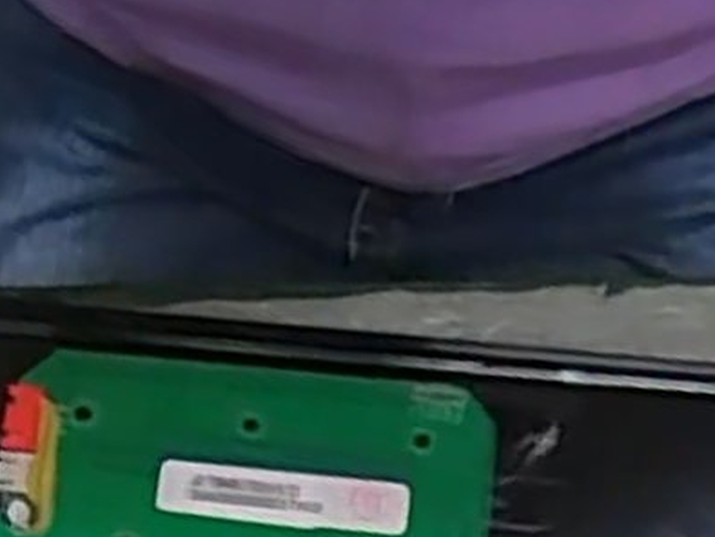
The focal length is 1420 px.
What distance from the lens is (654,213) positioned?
467mm

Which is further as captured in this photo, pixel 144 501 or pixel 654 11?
pixel 654 11

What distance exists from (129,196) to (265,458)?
21.1 centimetres

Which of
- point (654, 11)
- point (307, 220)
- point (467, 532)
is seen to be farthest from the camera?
point (307, 220)

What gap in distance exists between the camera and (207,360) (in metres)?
0.291

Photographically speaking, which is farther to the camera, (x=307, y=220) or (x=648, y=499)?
(x=307, y=220)

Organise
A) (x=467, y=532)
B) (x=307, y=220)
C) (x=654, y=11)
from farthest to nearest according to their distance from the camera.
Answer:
1. (x=307, y=220)
2. (x=654, y=11)
3. (x=467, y=532)

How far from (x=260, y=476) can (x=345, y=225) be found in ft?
0.686

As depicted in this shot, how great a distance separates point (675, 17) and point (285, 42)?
0.115 meters

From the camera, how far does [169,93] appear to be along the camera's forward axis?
0.479 metres

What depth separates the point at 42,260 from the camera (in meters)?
0.477

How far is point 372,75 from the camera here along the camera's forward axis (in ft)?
1.401

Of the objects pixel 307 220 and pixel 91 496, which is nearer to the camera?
pixel 91 496

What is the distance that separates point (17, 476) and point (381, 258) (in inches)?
8.39

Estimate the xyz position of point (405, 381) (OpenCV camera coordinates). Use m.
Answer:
(0.010, 0.023, 0.283)

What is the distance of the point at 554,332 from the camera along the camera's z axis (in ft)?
0.991

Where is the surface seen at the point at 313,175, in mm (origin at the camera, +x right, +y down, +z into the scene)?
(-15, -32, 487)

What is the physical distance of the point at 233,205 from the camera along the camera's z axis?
1.550ft

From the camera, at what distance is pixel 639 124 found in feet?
1.539

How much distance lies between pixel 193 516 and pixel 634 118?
0.246 m

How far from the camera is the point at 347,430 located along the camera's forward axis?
281 mm

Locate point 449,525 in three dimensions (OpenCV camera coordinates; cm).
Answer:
(1.8, 5.0, 27.4)

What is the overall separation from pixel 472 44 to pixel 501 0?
0.014 meters
